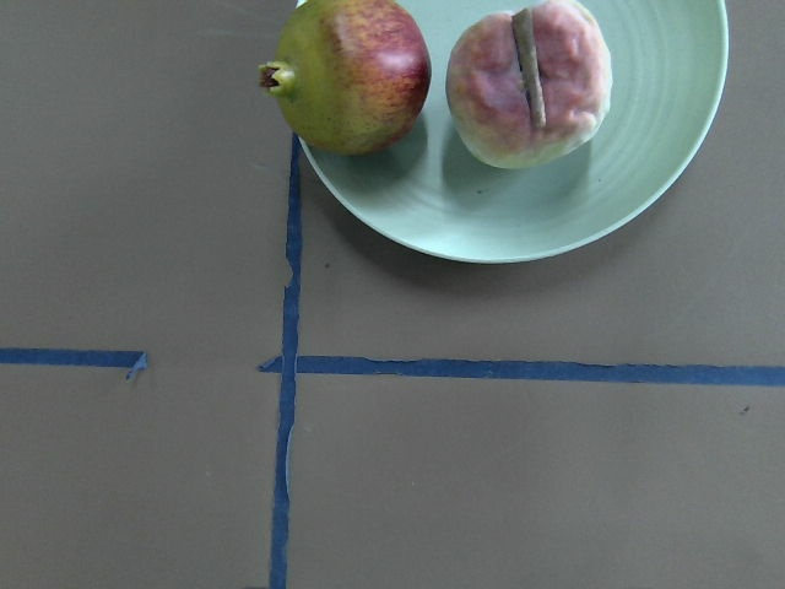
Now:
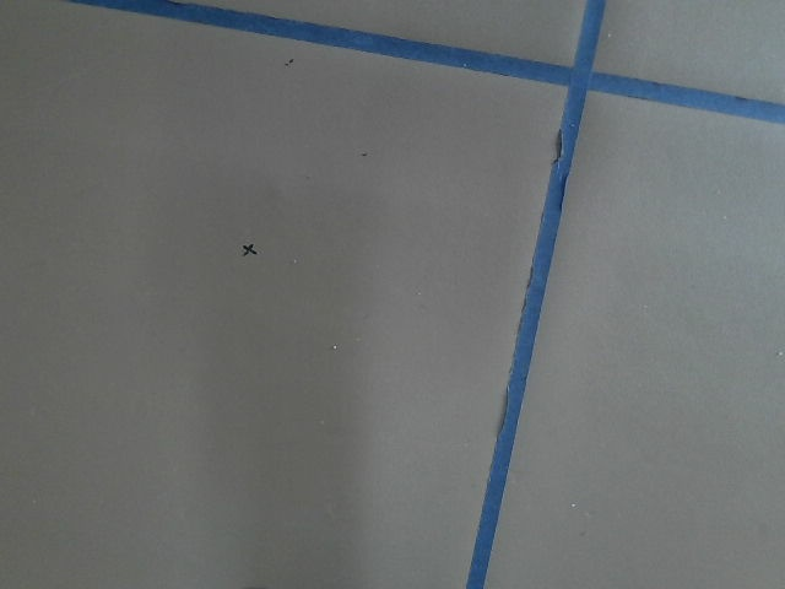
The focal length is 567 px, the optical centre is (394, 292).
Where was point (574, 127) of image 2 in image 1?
out of view
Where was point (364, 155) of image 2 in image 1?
out of view
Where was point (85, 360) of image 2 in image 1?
out of view
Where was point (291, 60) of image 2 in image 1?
[744, 407]
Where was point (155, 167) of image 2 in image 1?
[608, 541]
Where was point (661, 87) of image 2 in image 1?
out of view
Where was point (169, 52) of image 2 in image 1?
[606, 416]
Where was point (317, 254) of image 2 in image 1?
out of view
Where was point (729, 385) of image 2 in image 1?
out of view
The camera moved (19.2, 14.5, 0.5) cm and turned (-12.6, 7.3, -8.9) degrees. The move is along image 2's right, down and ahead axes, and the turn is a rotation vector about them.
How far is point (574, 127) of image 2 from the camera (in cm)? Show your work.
Match in image 1: out of view, so can't triangulate
Depth ≈ 31.4 cm
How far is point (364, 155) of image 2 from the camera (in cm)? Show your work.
Match in image 1: out of view, so can't triangulate
Depth ≈ 31.9 cm
